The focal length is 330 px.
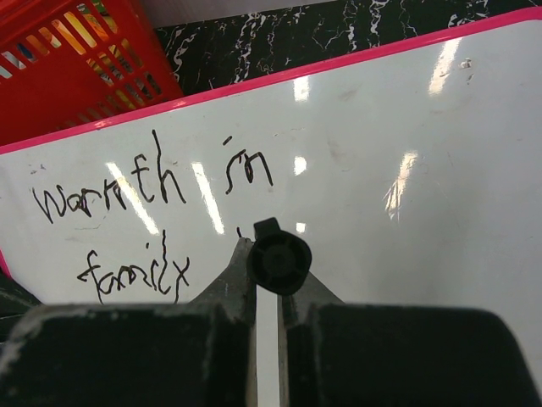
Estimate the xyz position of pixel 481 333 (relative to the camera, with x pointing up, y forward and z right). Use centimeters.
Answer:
(-1.3, 3.5, 2.2)

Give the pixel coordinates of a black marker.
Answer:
(279, 262)

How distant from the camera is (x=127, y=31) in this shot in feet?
1.225

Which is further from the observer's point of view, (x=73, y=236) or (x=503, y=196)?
(x=73, y=236)

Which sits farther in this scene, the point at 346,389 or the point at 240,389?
the point at 240,389

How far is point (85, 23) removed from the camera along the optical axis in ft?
1.126

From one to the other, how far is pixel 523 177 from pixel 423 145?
0.056 meters

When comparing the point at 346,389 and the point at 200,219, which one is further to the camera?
the point at 200,219

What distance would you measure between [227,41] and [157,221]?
457mm

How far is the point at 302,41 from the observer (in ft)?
1.716

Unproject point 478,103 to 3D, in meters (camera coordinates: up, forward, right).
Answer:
(0.057, 0.178, 0.111)

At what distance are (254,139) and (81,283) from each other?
0.188 metres

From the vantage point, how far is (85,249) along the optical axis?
0.258 m

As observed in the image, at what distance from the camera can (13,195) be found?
26.0 cm

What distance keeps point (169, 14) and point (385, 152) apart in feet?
2.031

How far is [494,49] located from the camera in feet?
0.561

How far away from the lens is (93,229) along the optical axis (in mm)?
252

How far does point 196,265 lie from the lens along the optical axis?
24.1 centimetres
